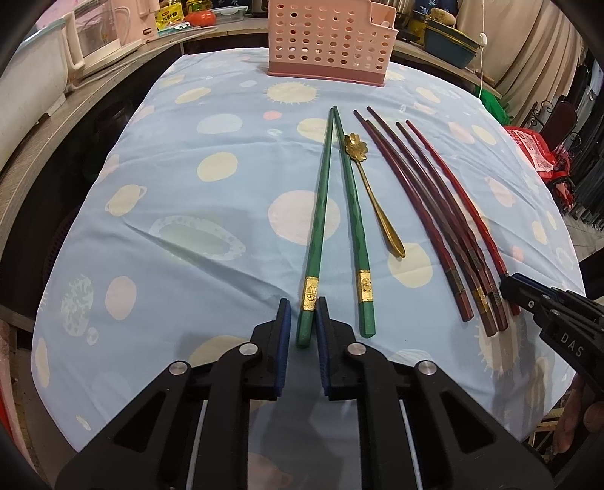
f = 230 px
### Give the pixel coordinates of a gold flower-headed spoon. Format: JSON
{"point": [374, 196]}

